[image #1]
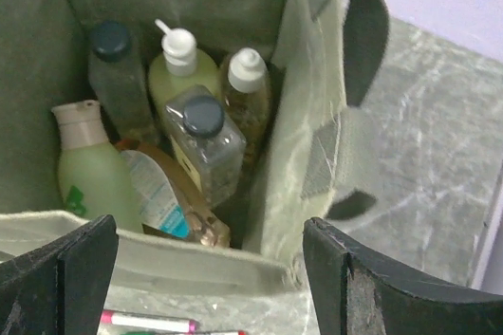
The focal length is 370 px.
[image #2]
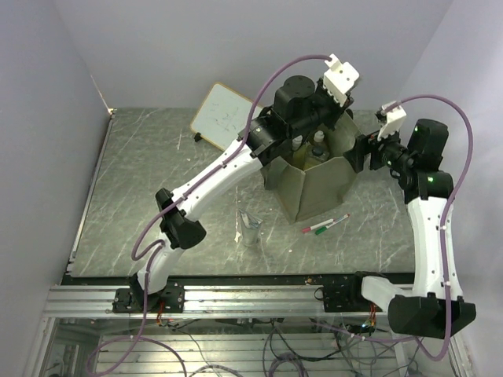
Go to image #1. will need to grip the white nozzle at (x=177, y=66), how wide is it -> 1.2in
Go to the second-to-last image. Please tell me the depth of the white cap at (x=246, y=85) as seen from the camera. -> 12.8in
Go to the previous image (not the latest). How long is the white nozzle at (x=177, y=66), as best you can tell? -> 1.7in
